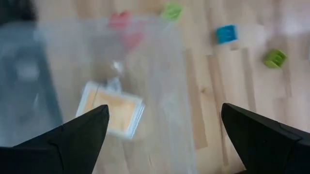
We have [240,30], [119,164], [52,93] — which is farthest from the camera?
[240,30]

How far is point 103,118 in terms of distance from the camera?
95 mm

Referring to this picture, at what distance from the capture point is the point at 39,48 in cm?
27.8

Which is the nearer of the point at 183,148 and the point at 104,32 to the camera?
the point at 104,32

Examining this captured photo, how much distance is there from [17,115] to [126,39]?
23.8 centimetres

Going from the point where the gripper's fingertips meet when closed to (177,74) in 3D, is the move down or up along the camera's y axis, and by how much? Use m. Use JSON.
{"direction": "up", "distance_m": 0.042}

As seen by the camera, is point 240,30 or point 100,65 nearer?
point 100,65

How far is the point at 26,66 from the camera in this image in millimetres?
275

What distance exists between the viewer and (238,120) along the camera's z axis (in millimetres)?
92

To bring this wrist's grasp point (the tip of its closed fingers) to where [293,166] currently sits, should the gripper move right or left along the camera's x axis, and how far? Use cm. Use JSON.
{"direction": "right", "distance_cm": 4.4}

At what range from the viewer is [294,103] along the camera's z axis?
374 mm

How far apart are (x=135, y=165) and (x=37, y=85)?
0.238 metres

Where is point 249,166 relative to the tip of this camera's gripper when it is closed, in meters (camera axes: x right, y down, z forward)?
(0.041, 0.026, -0.024)

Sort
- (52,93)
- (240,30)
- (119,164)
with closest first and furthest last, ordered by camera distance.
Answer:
1. (52,93)
2. (119,164)
3. (240,30)

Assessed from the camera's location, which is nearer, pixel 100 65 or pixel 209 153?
pixel 100 65

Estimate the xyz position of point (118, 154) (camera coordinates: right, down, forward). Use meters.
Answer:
(-0.070, 0.137, 0.313)

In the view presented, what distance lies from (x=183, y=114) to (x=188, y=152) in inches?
3.41

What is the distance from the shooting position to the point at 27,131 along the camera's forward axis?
11.15 inches

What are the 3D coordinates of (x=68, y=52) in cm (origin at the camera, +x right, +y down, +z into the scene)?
(-15.5, -6.0, 28.6)

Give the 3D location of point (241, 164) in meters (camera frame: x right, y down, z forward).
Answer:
(0.201, 0.182, 0.360)

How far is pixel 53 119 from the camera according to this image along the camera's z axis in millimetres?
289

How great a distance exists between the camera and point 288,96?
37.0cm

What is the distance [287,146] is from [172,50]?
0.272 m

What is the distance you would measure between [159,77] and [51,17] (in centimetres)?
22.3

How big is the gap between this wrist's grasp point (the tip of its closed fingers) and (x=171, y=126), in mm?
229

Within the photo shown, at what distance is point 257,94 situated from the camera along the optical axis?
1.168 ft

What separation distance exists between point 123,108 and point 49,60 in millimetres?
165
